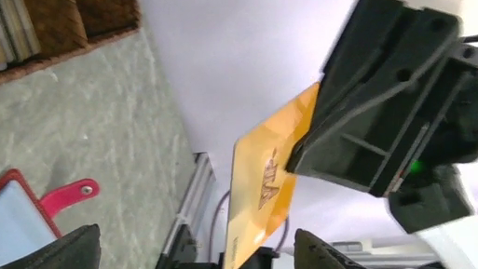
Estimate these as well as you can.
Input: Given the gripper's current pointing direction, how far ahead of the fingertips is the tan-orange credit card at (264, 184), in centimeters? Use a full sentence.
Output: Ignoring sideways offset, the tan-orange credit card at (264, 184) is ahead of the fingertips along the gripper's axis by 2.9 cm.
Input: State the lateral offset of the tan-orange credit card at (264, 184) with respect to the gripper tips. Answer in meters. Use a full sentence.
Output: The arm's lateral step to align the jaws with the tan-orange credit card at (264, 184) is 0.028 m to the right.
